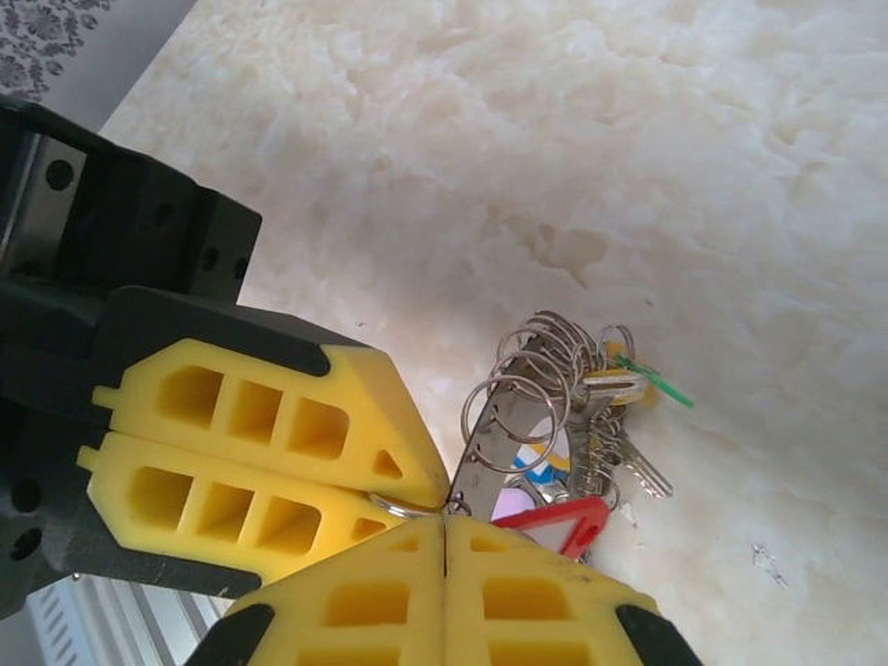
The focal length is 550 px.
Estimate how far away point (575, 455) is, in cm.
22.6
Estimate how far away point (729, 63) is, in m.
0.27
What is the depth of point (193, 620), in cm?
31.4
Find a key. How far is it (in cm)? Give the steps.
Location: (652, 479)
Opposite edges: (620, 445), (666, 496)
Apparent span = √((666 - 620)² + (496 - 445)²) = 69 px
Real span ≈ 2.7 cm
Depth = focal length × real span / apparent span = 550 × 2.7 / 69 = 21.5 cm
